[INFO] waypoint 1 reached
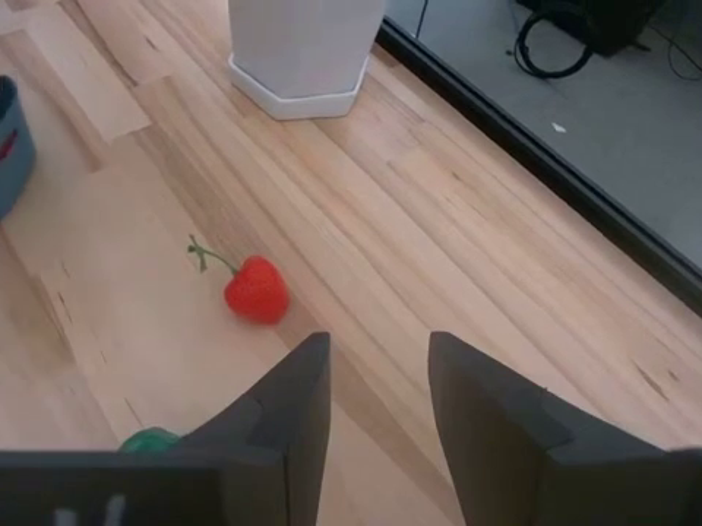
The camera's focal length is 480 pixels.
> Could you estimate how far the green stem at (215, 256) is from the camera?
~0.340 m
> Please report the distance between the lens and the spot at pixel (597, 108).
~1.884 m
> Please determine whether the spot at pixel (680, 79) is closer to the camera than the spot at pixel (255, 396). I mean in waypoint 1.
no
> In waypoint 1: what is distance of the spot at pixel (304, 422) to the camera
~0.067 m
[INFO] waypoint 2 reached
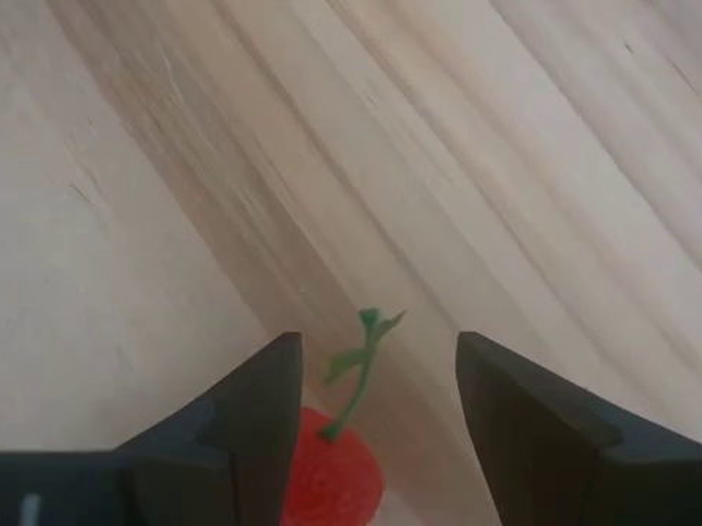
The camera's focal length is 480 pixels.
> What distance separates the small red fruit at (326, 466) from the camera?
~0.135 m
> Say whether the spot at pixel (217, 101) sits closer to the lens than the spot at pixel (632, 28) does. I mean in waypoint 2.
yes
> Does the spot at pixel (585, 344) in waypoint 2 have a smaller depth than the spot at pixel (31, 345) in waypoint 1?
yes
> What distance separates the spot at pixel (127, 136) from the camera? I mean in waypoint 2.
~0.153 m
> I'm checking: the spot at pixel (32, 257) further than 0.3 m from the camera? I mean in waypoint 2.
no
